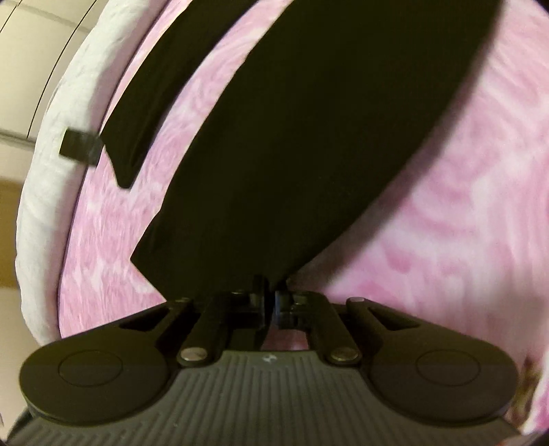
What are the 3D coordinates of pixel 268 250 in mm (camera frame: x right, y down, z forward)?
(-2, 21, 184)

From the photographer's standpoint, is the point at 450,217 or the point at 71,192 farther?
the point at 71,192

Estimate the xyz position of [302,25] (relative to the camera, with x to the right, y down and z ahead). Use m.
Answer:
(0.031, -0.186, 0.191)

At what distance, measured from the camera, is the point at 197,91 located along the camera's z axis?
285 mm

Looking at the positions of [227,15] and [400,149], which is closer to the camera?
[400,149]

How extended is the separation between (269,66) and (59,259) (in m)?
0.695

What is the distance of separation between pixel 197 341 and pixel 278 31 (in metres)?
0.268

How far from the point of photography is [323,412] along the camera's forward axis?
0.042m

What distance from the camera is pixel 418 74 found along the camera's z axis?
131 mm

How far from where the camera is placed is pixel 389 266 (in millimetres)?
138

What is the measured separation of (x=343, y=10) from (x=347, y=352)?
0.256 m

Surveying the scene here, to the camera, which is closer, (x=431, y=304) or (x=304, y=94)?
(x=431, y=304)

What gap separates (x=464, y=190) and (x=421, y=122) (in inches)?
1.98

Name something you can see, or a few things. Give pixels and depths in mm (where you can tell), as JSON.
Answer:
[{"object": "black trousers", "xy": [308, 144], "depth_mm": 176}, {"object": "pink rose-patterned bedspread", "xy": [463, 205], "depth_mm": 116}, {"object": "small dark tag", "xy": [80, 147], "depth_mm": 467}, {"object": "white ribbed quilt", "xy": [45, 191]}]

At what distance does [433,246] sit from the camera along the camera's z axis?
124mm

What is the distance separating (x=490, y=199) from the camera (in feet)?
0.346

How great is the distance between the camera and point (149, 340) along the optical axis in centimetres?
6.3

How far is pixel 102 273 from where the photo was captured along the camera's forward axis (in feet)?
1.245
